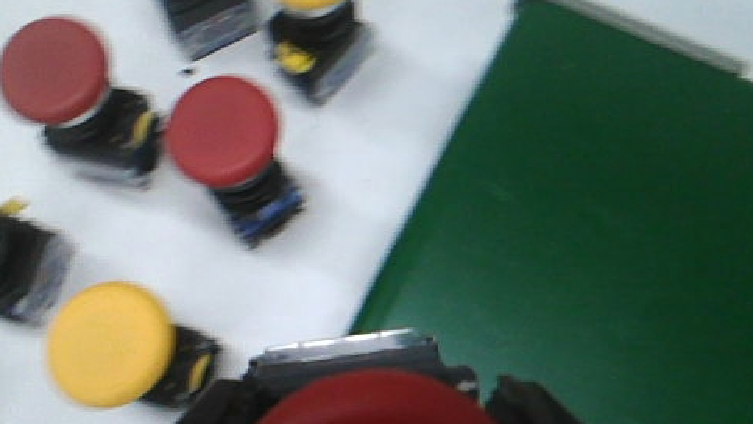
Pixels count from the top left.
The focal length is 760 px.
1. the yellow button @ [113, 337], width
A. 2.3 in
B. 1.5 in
B. 1.5 in
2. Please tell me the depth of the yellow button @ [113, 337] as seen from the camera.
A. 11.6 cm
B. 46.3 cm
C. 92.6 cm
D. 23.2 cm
D. 23.2 cm
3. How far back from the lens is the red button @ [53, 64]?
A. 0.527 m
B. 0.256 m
B. 0.256 m
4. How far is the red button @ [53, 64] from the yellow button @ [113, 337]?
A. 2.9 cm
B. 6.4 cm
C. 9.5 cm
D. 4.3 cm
C. 9.5 cm
